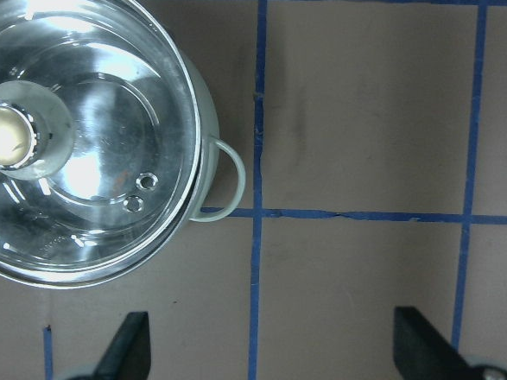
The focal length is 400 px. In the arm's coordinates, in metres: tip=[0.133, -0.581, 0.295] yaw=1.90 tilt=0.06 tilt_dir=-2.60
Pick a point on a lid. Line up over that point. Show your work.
Lid: at (60, 142)
Where the gripper would land: (255, 213)
Gap right in the image ≈ -0.135 m
Gap up in the image ≈ 0.077 m
Image right, in the arm's axes = (cos(yaw), sin(yaw)) = (cos(1.90), sin(1.90)) = (-0.323, 0.946)
Image up, in the arm's axes = (-sin(yaw), cos(yaw)) = (-0.946, -0.323)
Move = gap right * image right + gap up * image up = -0.135 * (-0.323, 0.946) + 0.077 * (-0.946, -0.323) = (-0.029, -0.153) m
Goal = tip + move = (0.133, -0.581) + (-0.029, -0.153) = (0.104, -0.734) m
Length of the move = sqrt((-0.029)^2 + (-0.153)^2) = 0.156 m
Lined up to begin with (within 0.02 m)? 0.156 >= 0.02, so no
